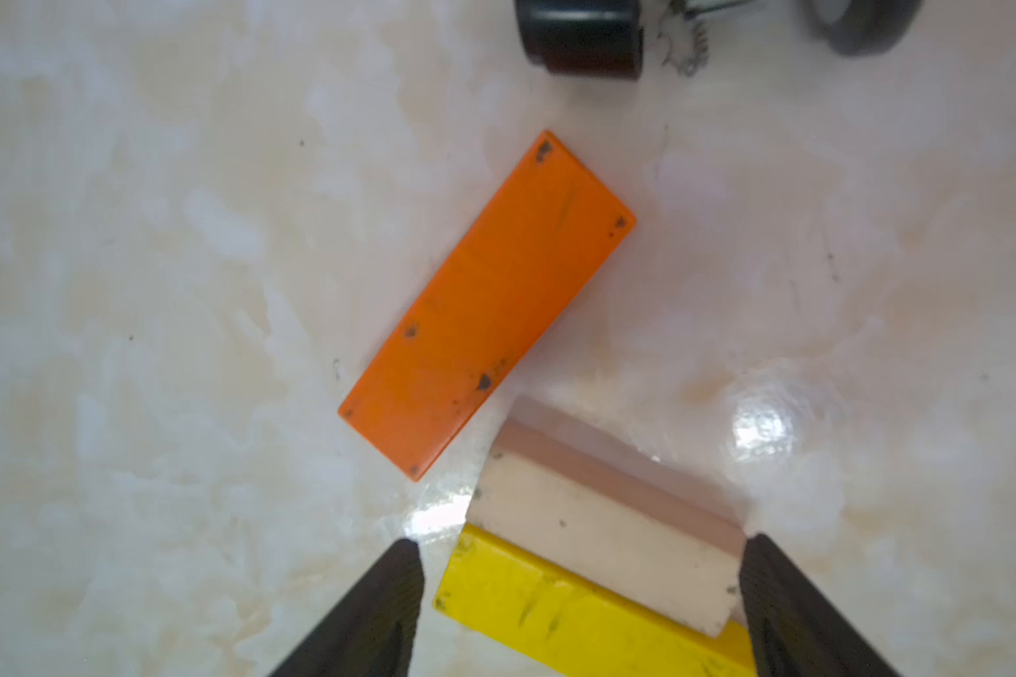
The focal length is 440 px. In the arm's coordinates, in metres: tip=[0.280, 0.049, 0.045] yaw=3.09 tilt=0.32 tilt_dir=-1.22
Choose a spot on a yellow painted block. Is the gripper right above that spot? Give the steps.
Yellow painted block: at (582, 626)
Where the gripper would land: (586, 504)
Error right in the image: about -0.001 m
Error up in the image: about -0.034 m
Image right, in the arm's axes = (cos(yaw), sin(yaw)) = (cos(3.09), sin(3.09)) = (-0.999, 0.052)
Image up, in the arm's axes = (-sin(yaw), cos(yaw)) = (-0.052, -0.999)
Move = error right * image right + error up * image up = -0.001 * (-0.999, 0.052) + (-0.034) * (-0.052, -0.999) = (0.003, 0.034) m
Target = tip + move = (0.280, 0.049) + (0.003, 0.034) = (0.283, 0.083) m
Length of the move = sqrt(0.003^2 + 0.034^2) = 0.034 m
Lined up (within 0.02 m)? 0.034 >= 0.02, so no
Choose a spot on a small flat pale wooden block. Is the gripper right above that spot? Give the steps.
Small flat pale wooden block: at (606, 541)
Where the gripper would land: (586, 504)
Error right in the image: about 0.006 m
Error up in the image: about -0.010 m
Image right, in the arm's axes = (cos(yaw), sin(yaw)) = (cos(3.09), sin(3.09)) = (-0.999, 0.052)
Image up, in the arm's axes = (-sin(yaw), cos(yaw)) = (-0.052, -0.999)
Move = error right * image right + error up * image up = 0.006 * (-0.999, 0.052) + (-0.010) * (-0.052, -0.999) = (-0.005, 0.010) m
Target = tip + move = (0.280, 0.049) + (-0.005, 0.010) = (0.275, 0.059) m
Length of the move = sqrt((-0.005)^2 + 0.010^2) = 0.011 m
Lined up (within 0.02 m)? 0.011 < 0.02, so yes
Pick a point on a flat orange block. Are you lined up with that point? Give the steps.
Flat orange block: at (488, 305)
Where the gripper would land: (586, 504)
Error right in the image: about -0.025 m
Error up in the image: about 0.049 m
Image right, in the arm's axes = (cos(yaw), sin(yaw)) = (cos(3.09), sin(3.09)) = (-0.999, 0.052)
Image up, in the arm's axes = (-sin(yaw), cos(yaw)) = (-0.052, -0.999)
Move = error right * image right + error up * image up = -0.025 * (-0.999, 0.052) + 0.049 * (-0.052, -0.999) = (0.022, -0.050) m
Target = tip + move = (0.280, 0.049) + (0.022, -0.050) = (0.302, -0.001) m
Length of the move = sqrt(0.022^2 + (-0.050)^2) = 0.055 m
Lined up (within 0.02 m)? 0.055 >= 0.02, so no
